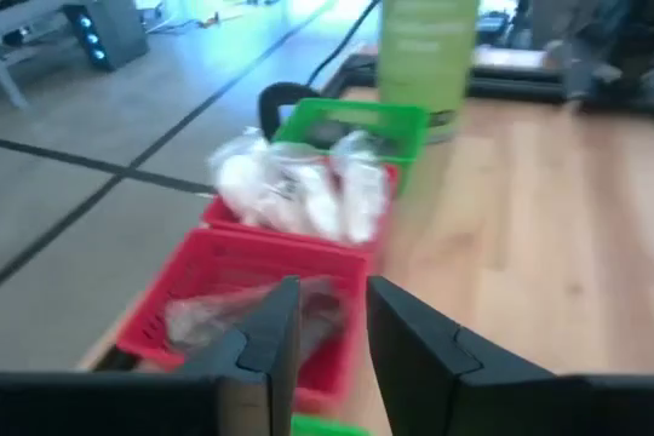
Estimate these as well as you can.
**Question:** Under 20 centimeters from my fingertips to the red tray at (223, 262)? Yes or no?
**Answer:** no

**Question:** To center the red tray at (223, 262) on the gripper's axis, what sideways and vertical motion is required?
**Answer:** left: 7.9 centimeters / down: 9.1 centimeters

